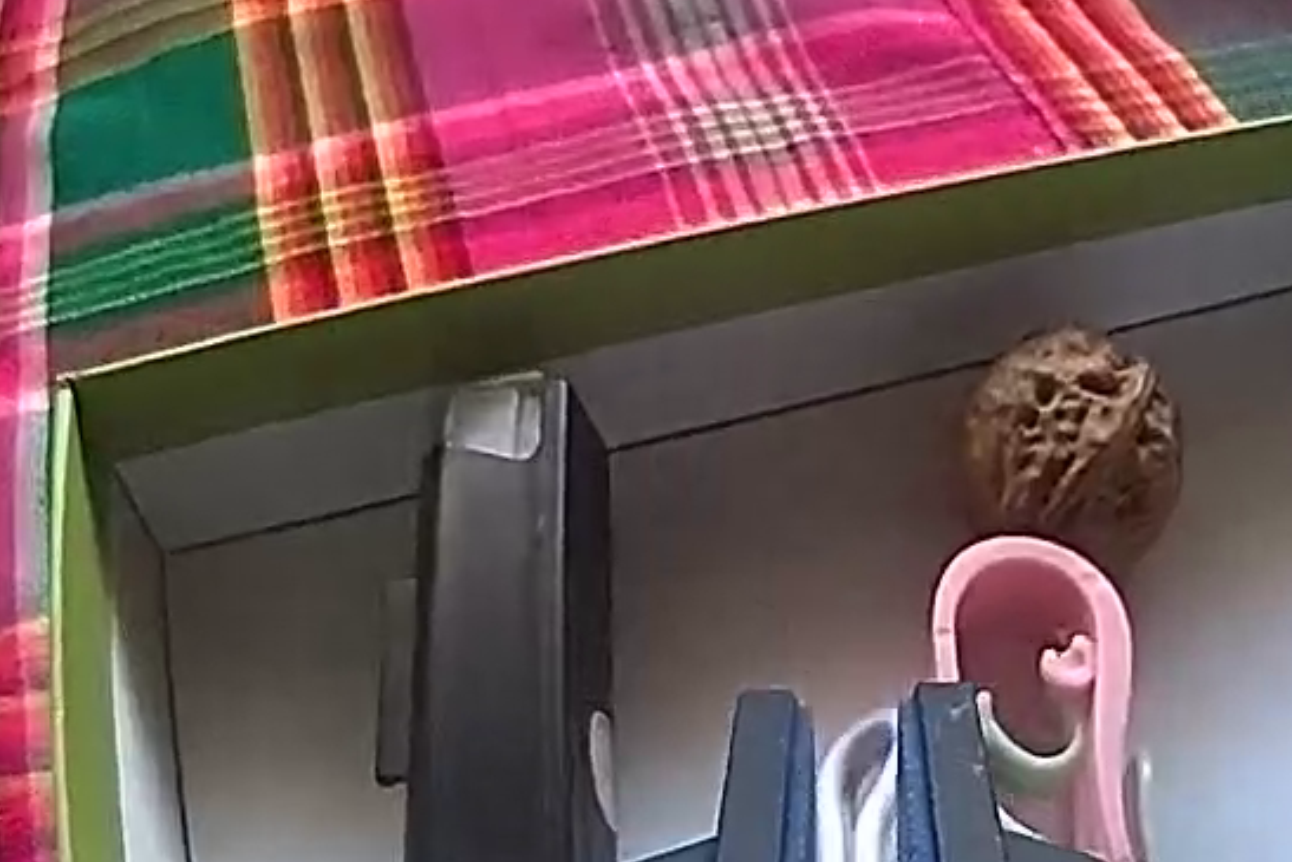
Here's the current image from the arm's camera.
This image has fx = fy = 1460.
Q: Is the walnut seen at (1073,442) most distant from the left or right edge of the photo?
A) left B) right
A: A
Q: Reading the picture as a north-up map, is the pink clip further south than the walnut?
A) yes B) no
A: A
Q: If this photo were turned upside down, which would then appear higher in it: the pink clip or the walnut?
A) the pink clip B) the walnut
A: A
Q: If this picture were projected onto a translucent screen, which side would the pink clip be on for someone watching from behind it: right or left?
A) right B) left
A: B
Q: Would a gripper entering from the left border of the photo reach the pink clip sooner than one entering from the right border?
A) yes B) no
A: B
